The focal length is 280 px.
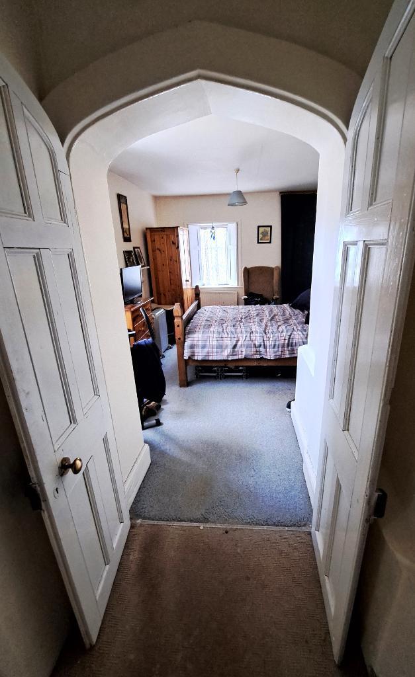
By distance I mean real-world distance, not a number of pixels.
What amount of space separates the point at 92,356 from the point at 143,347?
1161 mm

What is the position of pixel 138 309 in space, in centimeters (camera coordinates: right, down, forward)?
(-91, -38, 364)

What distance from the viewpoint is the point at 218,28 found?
1040 mm

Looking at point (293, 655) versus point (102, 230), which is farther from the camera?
point (102, 230)

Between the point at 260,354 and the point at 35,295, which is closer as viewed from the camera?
the point at 35,295

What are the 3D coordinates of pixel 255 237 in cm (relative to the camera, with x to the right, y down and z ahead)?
(101, -211, 577)

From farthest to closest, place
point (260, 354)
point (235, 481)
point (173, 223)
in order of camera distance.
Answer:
point (173, 223), point (260, 354), point (235, 481)

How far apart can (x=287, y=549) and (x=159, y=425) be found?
57.6 inches

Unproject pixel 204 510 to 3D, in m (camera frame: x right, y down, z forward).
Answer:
(-0.02, 1.09, 1.75)

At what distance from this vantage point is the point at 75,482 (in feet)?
3.43

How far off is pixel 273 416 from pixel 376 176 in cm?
225

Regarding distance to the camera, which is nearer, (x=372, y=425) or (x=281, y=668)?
(x=372, y=425)

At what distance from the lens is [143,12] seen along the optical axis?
106 cm

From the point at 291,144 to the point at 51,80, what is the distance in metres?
2.62

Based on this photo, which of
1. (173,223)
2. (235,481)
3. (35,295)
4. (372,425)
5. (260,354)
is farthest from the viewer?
(173,223)

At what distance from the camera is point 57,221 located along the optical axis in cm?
104

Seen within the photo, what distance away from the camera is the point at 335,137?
1.25 m

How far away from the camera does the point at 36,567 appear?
1.01 m

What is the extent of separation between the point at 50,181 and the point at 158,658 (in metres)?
1.92

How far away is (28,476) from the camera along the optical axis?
1005 mm

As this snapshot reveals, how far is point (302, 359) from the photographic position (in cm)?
225

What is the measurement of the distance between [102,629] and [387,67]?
89.2 inches

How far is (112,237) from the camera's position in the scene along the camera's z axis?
65.7 inches
